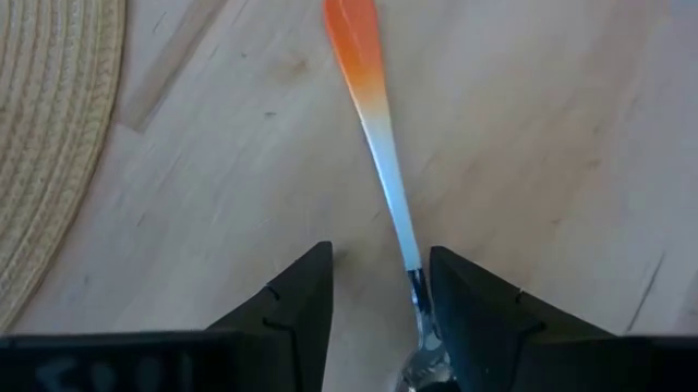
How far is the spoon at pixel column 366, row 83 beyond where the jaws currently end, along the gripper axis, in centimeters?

2.4

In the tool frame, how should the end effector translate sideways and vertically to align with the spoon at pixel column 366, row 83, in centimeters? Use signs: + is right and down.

(-0.5, -5.2)

